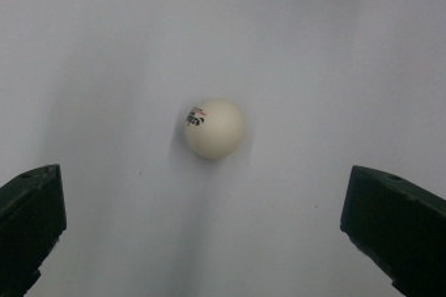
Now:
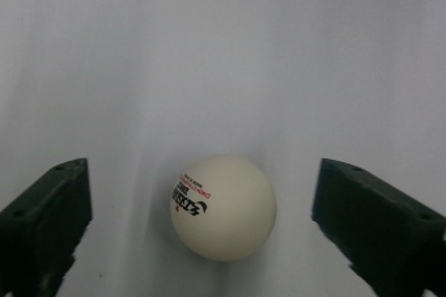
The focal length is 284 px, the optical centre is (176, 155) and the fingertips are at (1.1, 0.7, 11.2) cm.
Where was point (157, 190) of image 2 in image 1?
[178, 123]
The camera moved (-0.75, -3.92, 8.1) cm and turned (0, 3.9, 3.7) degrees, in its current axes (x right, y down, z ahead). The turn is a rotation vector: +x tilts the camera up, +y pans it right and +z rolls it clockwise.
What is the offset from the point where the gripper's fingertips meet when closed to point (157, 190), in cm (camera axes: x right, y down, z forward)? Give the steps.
Match in image 1: (178, 123)
Lens distortion: small
With the camera's turn undone = (178, 123) rotated by (0, -3.9, -3.7) degrees = (157, 123)
Disparity in y = 123 − 190 = -67 px
Pixels from centre = 123 − 155 = -32 px
Depth = (focal length × move down − pixels from centre × move ahead) / disparity = (284 × (-3.92) − (-32) × 8.1) / (-67) = (-1113.28 − (-259.2)) / (-67) = -854.08 / (-67) = 12.7 cm
Right of the camera = (x − centre x) × depth / focal length = (157 − 176) × 12.7 / 284 = -0.8 cm
Down from the camera = (y − centre y) × depth / focal length = (190 − 155) × 12.7 / 284 = 1.6 cm
Offset = (right, down, depth) − fingertips = (-0.8, 1.6, 12.7) − (1.1, 0.7, 11.2) = (-1.9, 0.9, 1.5) cm
Would the fingertips close on that exact spot? maybe
